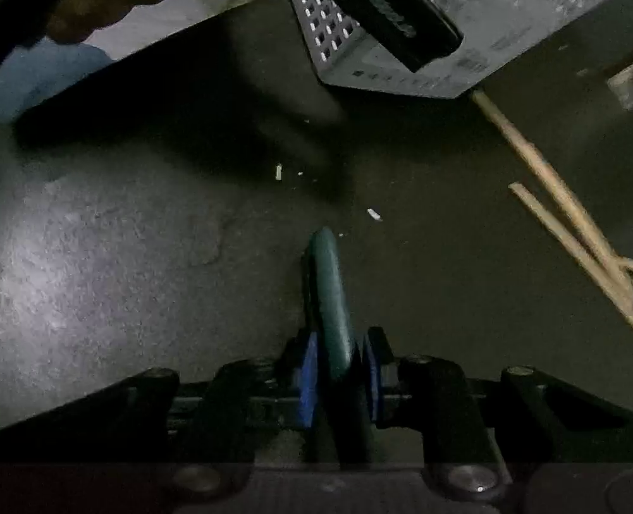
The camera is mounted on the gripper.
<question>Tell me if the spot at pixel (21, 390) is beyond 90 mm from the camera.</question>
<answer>yes</answer>
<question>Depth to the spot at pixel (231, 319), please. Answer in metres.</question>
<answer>0.159 m</answer>
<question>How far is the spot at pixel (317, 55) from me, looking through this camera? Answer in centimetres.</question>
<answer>21.5 cm</answer>
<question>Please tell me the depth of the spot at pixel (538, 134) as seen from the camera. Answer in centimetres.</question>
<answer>33.3 cm</answer>
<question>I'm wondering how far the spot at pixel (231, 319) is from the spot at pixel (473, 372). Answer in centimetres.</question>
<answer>12.3 cm</answer>
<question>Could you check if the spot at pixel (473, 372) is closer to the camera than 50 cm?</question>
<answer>yes</answer>
